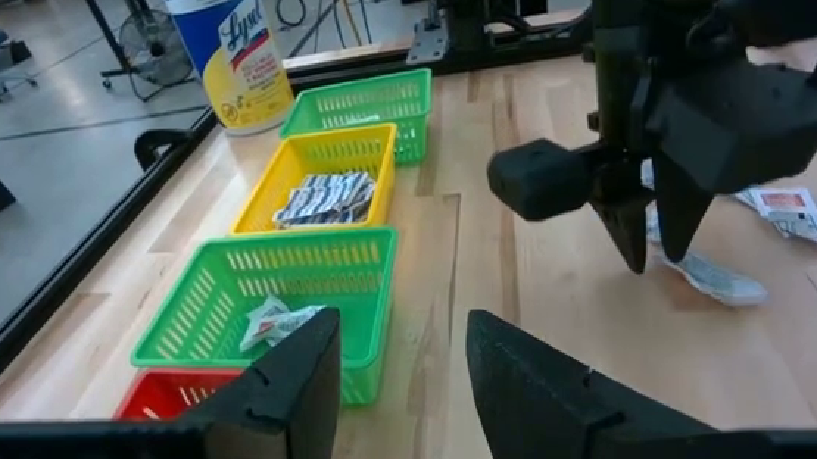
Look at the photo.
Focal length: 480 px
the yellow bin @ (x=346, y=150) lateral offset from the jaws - 2.7 centimetres left
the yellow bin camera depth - 46.4 centimetres
